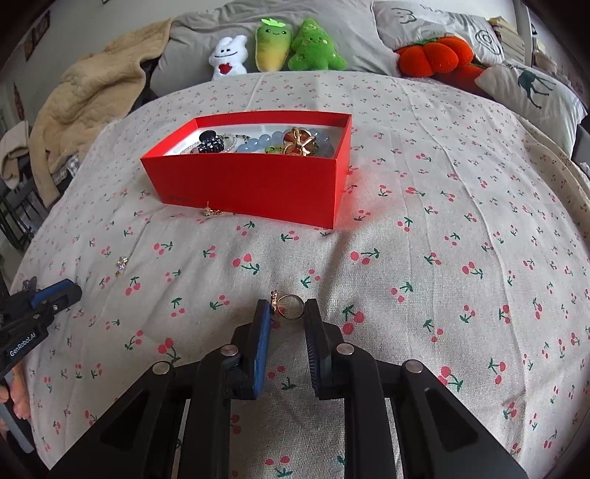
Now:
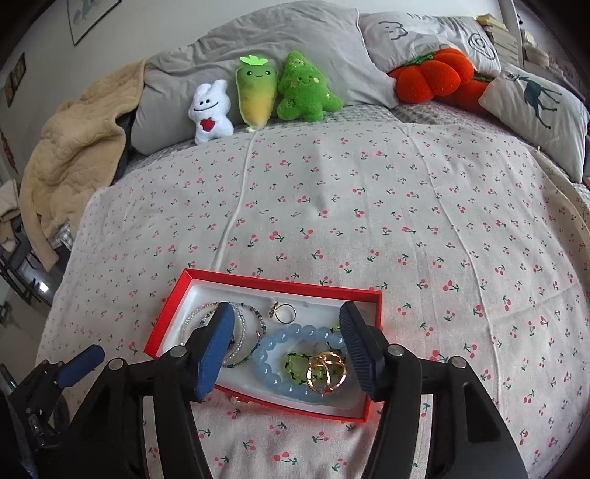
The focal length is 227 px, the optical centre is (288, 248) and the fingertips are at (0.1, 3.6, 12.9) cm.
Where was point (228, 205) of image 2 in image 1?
[235, 111]
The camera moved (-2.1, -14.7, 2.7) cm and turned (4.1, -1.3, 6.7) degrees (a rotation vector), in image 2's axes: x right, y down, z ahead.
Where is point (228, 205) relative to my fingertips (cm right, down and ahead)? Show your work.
Match in image 1: (235, 111)
Lens distortion: too large to triangulate
Depth: about 35.0 cm
Right of the camera: about -9.6 cm
Down from the camera: about -6.9 cm
From the fingertips = (right, down, depth) - fingertips = (-9.6, -6.9, 35.0) - (0.1, 3.6, 12.9) = (-9.7, -10.5, 22.1) cm
Between the fingers? no
